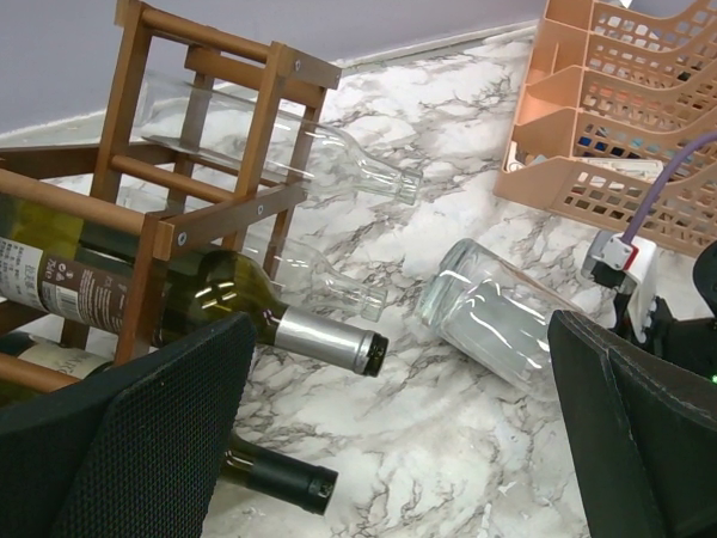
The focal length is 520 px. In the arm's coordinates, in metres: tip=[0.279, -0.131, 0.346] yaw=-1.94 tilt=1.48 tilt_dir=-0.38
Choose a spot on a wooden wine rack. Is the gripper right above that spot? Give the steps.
Wooden wine rack: pixel (277, 71)
Going straight down, the gripper lands at: (353, 509)
Error right in the picture ≈ -0.078 m
Error up in the picture ≈ 0.234 m
Picture right, in the arm's axes = (cos(yaw), sin(yaw)) = (cos(-1.94), sin(-1.94)) = (-0.361, -0.933)
Picture up, in the arm's axes = (-sin(yaw), cos(yaw)) = (0.933, -0.361)
Move = error right · picture right + error up · picture up = -0.078 · (-0.361, -0.933) + 0.234 · (0.933, -0.361) = (0.246, -0.012) m
Target = tip + move = (0.279, -0.131) + (0.246, -0.012) = (0.525, -0.143) m
Distance to move = √(0.246² + (-0.012)²) = 0.246 m
Lined up (within 0.02 m)? 0.246 ≥ 0.02, so no
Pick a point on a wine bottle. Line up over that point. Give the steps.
Wine bottle: pixel (60, 260)
Going straight down, the gripper lands at: (353, 509)
Error right in the picture ≈ -0.186 m
Error up in the picture ≈ 0.102 m
Picture right, in the arm's axes = (cos(yaw), sin(yaw)) = (cos(-1.94), sin(-1.94)) = (-0.361, -0.933)
Picture up, in the arm's axes = (-sin(yaw), cos(yaw)) = (0.933, -0.361)
Move = error right · picture right + error up · picture up = -0.186 · (-0.361, -0.933) + 0.102 · (0.933, -0.361) = (0.162, 0.137) m
Target = tip + move = (0.279, -0.131) + (0.162, 0.137) = (0.441, 0.006) m
Distance to move = √(0.162² + 0.137²) = 0.212 m
Lined up before the move (within 0.02 m)? 0.212 ≥ 0.02, so no
